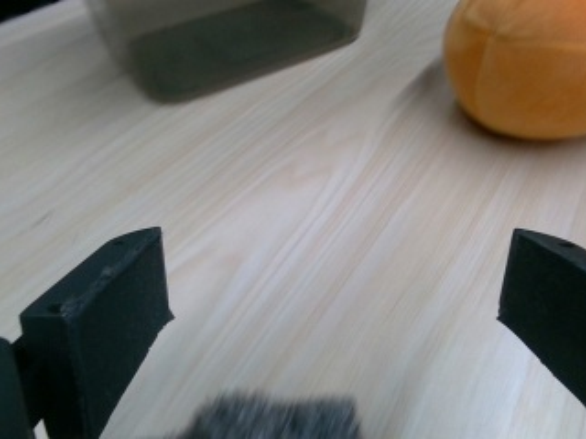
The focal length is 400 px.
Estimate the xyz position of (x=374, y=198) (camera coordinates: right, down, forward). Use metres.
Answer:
(0.046, -0.012, 0.223)

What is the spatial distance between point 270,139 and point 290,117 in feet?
0.086

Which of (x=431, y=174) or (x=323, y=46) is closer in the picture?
(x=431, y=174)

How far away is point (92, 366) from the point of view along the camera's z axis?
6.5 cm

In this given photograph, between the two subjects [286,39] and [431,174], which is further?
[286,39]

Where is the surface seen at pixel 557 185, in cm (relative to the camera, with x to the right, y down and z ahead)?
(15.3, -2.0, 22.7)

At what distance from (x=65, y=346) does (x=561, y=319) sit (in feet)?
0.300

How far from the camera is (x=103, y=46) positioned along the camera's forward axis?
346 mm

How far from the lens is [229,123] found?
0.888 feet

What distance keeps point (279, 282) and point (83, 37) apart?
314mm

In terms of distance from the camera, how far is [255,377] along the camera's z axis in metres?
0.161

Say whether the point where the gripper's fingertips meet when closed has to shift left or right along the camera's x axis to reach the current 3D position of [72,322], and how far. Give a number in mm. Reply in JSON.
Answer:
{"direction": "left", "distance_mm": 45}

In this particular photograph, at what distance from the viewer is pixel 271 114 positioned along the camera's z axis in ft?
0.905

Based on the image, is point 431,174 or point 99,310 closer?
point 99,310

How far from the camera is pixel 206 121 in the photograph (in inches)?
10.71

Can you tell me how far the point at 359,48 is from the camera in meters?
0.334

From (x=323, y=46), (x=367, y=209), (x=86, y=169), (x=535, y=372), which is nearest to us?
(x=535, y=372)

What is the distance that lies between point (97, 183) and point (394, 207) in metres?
0.172

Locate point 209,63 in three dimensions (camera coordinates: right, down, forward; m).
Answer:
(-0.061, -0.114, 0.290)

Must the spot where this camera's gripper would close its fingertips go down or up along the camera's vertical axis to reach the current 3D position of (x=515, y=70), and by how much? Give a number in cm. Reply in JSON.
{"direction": "up", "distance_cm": 8.4}

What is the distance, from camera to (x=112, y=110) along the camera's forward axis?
0.283 meters

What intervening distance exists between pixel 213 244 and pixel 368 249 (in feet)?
0.260

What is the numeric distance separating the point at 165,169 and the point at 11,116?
13.5 centimetres

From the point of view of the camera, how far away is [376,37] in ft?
1.137

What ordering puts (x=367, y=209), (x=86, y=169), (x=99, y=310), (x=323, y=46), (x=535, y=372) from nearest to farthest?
1. (x=99, y=310)
2. (x=535, y=372)
3. (x=367, y=209)
4. (x=86, y=169)
5. (x=323, y=46)

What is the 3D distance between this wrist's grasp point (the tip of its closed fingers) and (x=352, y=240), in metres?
0.094

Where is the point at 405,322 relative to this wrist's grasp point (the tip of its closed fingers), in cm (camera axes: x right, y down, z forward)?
(3.9, 3.8, 6.1)
